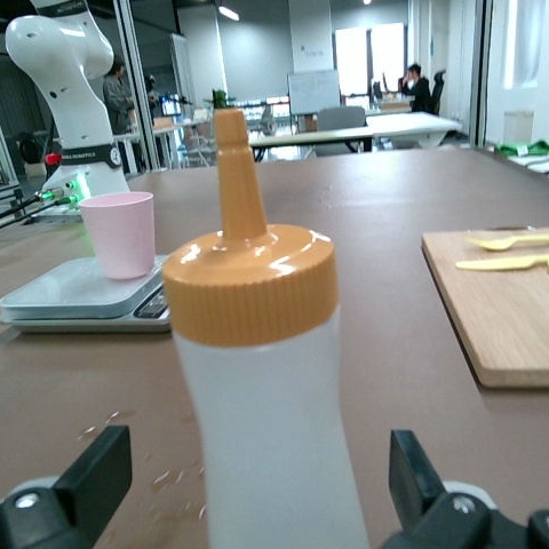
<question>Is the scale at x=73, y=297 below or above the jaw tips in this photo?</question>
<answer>above</answer>
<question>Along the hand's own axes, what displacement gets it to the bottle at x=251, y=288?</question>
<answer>0 millimetres left, 63 millimetres up and 48 millimetres back</answer>
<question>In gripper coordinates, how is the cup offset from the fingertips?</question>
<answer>161 millimetres left, 83 millimetres up and 293 millimetres forward</answer>
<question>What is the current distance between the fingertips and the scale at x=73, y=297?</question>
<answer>354 millimetres</answer>
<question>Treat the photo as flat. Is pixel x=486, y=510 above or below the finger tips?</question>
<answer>below</answer>
